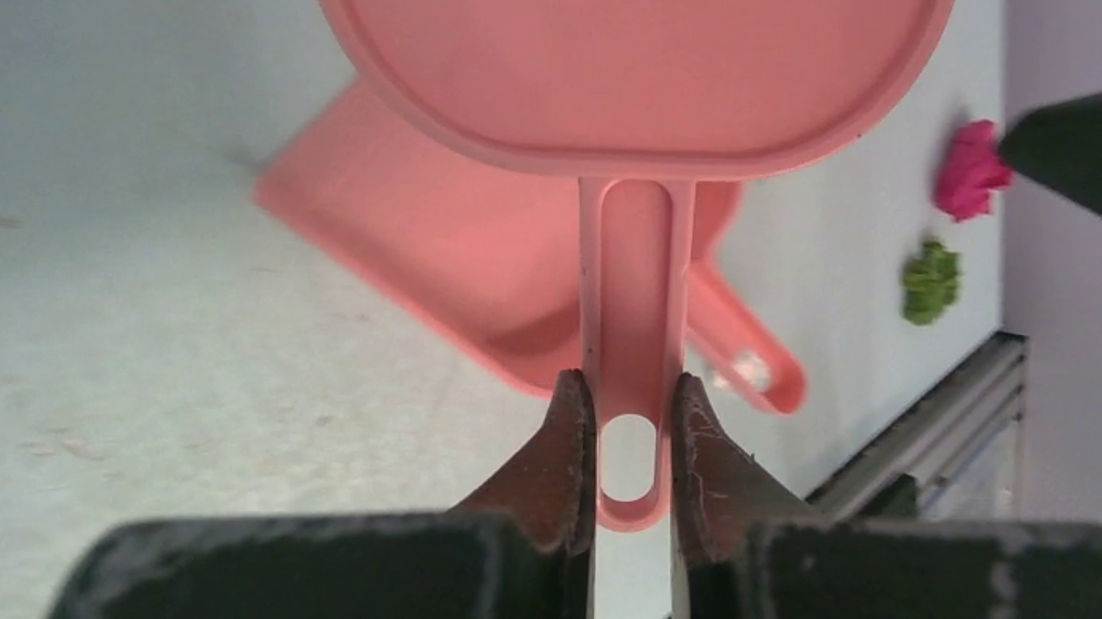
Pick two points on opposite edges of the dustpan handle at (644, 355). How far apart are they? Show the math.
Real size ~ 2.0 cm
Edge pixels: (585, 355), (682, 355)
Size in pixels = 682 - 585 = 97 px
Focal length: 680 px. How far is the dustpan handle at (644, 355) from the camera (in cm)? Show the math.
Depth = focal length * real size / size in pixels = 680 * 2.0 / 97 = 14.0 cm
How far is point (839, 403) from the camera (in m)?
0.408
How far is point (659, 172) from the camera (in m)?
0.129
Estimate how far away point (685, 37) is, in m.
0.121
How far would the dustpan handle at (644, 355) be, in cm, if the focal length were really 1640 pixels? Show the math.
Depth = focal length * real size / size in pixels = 1640 * 2.0 / 97 = 33.8 cm
